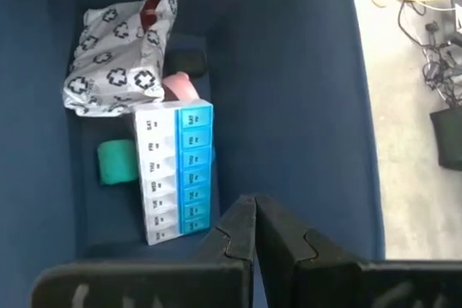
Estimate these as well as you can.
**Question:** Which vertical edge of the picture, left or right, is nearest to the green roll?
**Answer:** left

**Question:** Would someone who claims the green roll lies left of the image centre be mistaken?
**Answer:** no

